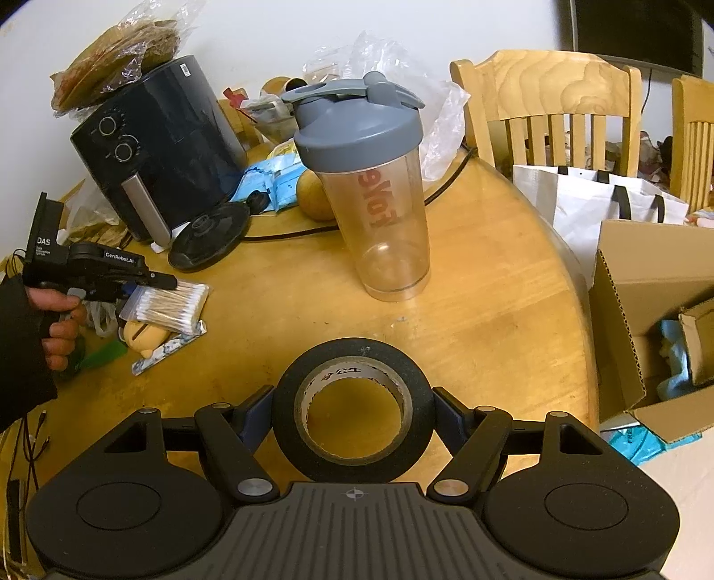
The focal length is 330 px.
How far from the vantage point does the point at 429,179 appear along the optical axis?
0.367 meters

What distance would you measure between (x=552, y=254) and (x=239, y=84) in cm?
77.4

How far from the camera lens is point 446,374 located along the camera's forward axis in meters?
0.267

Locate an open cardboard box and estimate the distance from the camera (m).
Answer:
(633, 285), 0.354 m

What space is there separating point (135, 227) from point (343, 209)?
0.498m

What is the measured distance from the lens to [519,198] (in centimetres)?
37.5

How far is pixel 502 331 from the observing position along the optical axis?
27.6cm

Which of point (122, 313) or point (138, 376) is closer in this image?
point (122, 313)

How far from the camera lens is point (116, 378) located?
0.367 m

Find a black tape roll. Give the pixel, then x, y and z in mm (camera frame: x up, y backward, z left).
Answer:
[352,412], at (-83, -268, 2)

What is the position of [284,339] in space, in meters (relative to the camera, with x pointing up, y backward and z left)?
(-0.028, -0.333, 0.071)

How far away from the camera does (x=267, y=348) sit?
1.087 ft

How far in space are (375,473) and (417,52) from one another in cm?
92.2

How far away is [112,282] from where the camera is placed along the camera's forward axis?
0.989ft

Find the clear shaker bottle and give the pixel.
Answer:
[374,188]

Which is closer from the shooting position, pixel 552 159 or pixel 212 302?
pixel 212 302

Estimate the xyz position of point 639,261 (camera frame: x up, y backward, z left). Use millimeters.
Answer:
(66, -323, -381)

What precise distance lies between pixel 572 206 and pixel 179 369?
585mm

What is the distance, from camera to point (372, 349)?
140 millimetres

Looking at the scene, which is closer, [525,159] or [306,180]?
[306,180]
